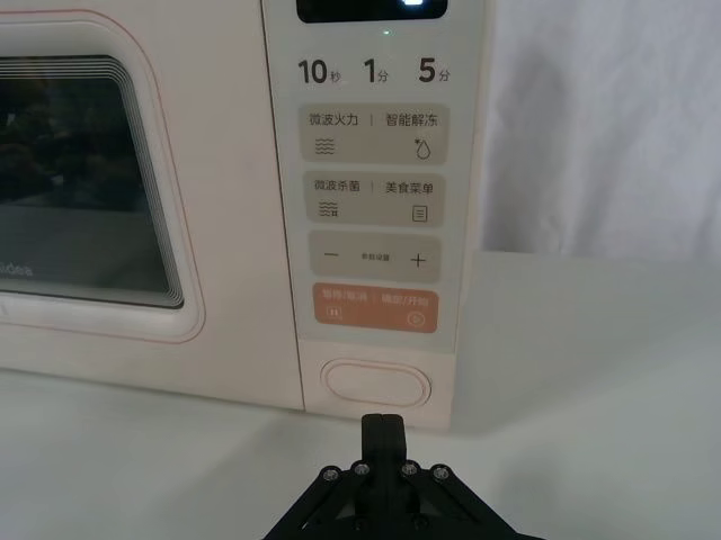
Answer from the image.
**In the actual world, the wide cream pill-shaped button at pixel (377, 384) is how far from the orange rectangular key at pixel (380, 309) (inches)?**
The distance is about 1.8 inches.

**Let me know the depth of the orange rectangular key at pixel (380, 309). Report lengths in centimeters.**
Depth: 21.0 centimeters.

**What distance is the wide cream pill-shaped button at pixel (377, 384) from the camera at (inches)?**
It's roughly 9.1 inches from the lens.

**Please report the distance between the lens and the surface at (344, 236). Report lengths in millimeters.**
It's 196 millimeters away.

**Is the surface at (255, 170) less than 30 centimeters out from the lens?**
yes

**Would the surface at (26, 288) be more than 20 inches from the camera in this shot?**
no

